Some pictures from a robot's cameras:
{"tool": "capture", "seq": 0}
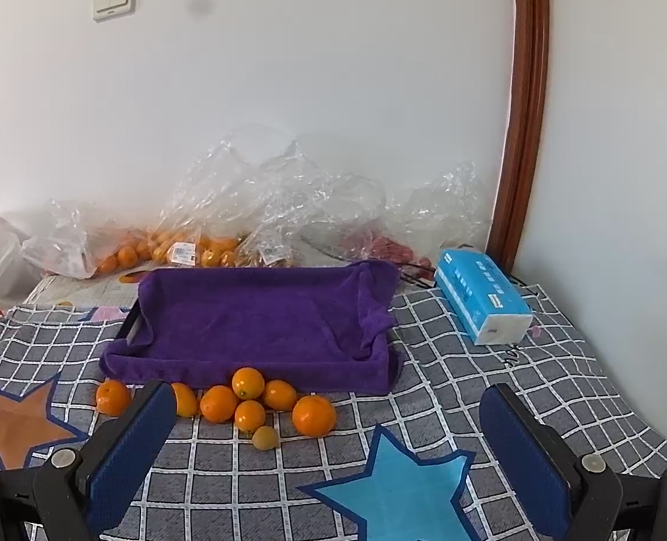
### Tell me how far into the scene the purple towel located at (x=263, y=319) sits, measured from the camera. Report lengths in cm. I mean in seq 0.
About 47.9 cm.

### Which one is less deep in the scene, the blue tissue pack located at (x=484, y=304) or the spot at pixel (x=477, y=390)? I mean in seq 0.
The spot at pixel (x=477, y=390).

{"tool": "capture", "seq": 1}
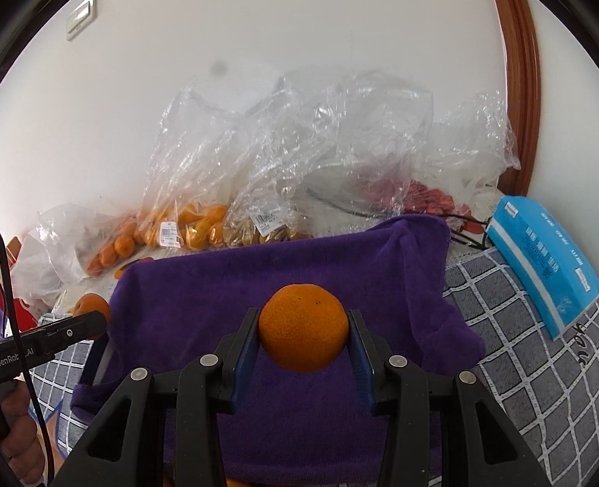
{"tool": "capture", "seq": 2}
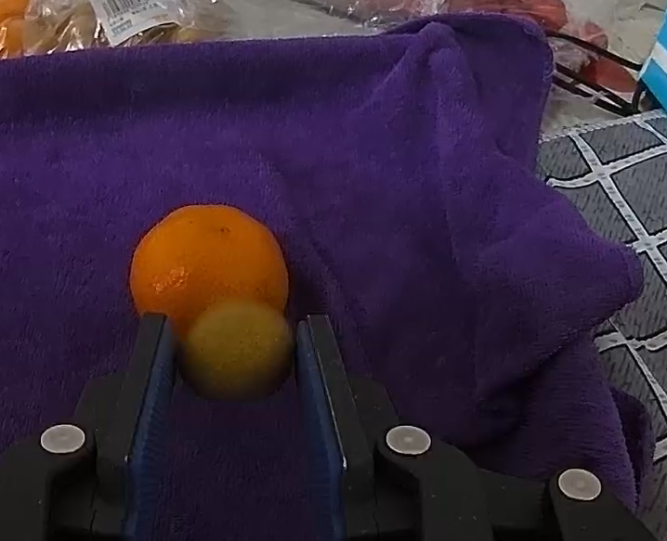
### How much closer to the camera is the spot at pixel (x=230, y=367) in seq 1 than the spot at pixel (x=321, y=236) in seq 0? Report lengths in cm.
50.2 cm.

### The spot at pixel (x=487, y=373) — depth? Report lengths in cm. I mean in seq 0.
About 39.4 cm.

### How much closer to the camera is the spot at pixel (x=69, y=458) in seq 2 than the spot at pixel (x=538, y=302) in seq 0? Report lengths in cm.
48.8 cm.

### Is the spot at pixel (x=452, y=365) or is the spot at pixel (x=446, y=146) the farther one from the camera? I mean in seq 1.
The spot at pixel (x=446, y=146).

